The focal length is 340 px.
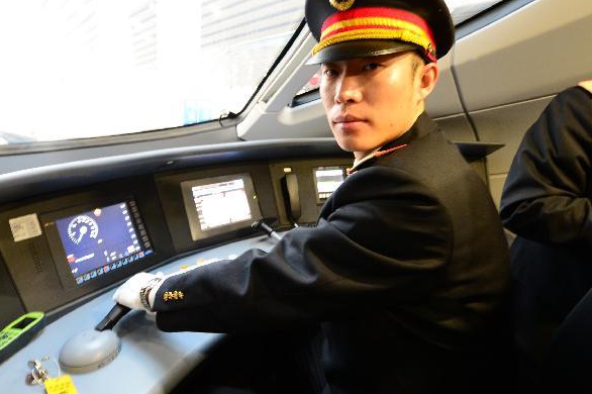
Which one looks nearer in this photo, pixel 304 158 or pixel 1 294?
pixel 1 294

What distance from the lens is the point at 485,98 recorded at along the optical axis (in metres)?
2.27

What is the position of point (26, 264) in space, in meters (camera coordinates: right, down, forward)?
(-0.84, 0.20, 1.03)

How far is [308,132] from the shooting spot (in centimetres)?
272

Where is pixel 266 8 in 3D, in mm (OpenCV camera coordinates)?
(-168, -1012, 1722)

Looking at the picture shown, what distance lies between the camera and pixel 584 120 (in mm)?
1263

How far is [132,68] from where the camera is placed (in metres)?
1.69

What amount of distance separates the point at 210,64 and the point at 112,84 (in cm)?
60

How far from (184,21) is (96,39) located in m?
0.43

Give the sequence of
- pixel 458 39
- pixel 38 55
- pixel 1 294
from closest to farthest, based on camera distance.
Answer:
pixel 1 294, pixel 38 55, pixel 458 39

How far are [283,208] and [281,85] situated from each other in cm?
85

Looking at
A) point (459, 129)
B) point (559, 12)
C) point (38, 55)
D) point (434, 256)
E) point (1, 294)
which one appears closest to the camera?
point (434, 256)

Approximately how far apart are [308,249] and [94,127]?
4.97ft

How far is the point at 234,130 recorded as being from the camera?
2644 mm

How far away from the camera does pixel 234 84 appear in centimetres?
238

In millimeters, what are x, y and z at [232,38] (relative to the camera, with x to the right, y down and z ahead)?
(-384, -943, 1914)

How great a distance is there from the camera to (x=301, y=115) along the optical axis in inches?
102

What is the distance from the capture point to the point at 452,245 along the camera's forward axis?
753 millimetres

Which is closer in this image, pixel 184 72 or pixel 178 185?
pixel 178 185

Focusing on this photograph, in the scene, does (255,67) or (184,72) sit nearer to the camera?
(184,72)

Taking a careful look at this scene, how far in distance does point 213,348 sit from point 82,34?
1.40 meters

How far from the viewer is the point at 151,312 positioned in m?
1.01

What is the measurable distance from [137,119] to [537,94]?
2401mm
